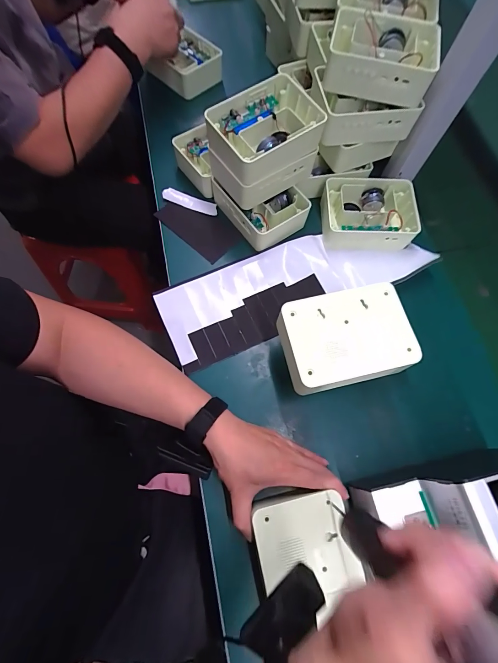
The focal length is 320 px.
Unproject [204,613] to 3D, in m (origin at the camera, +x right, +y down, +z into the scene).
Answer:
(-0.070, 0.446, 0.505)

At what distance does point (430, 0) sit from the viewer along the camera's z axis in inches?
18.20

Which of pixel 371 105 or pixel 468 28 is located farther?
pixel 371 105

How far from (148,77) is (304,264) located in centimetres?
51.8

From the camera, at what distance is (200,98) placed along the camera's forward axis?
0.64 m

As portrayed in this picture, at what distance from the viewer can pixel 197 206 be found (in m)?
0.55

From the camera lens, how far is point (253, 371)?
455 mm

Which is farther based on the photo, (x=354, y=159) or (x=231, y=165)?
(x=354, y=159)

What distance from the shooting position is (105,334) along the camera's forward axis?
1.236 feet

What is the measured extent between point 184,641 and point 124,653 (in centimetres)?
8.6

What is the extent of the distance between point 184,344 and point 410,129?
460 mm

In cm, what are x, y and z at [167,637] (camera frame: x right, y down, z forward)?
(-12.3, 46.2, 48.4)

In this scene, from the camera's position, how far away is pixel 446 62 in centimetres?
40.0

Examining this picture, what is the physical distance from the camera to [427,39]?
0.43 meters

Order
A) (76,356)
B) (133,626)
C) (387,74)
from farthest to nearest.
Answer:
(133,626) → (387,74) → (76,356)

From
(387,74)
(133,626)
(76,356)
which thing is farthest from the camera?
(133,626)

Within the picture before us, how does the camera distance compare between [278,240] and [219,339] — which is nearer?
[219,339]

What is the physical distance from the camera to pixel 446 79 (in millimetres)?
413

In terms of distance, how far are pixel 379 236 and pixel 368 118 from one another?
161 mm

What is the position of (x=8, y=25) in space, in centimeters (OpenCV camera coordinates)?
(-37.1, -47.2, 49.4)

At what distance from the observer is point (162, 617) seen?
1.581 feet

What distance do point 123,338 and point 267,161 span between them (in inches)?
11.58

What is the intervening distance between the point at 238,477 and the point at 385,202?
18.86 inches
